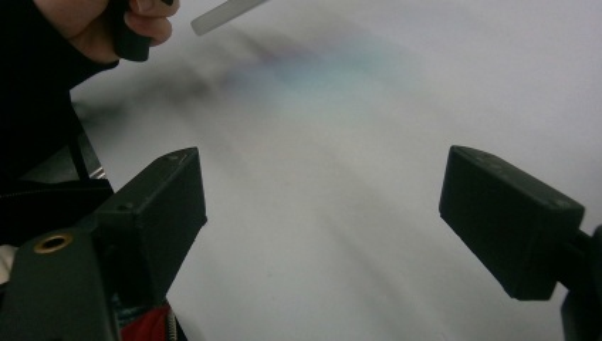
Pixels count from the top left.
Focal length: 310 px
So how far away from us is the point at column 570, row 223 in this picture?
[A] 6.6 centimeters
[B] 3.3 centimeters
A
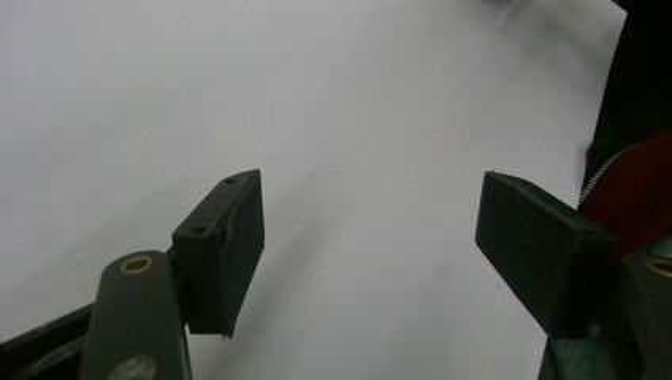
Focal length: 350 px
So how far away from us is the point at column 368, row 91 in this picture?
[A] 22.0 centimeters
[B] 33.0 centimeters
A
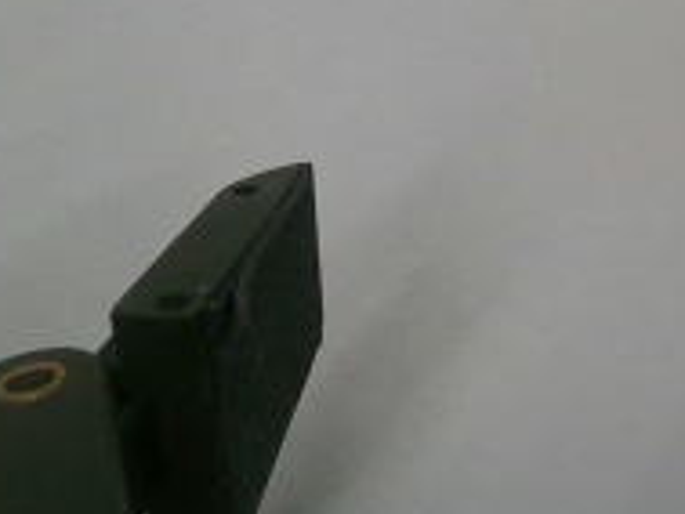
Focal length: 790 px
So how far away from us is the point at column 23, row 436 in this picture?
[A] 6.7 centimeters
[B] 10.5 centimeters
A
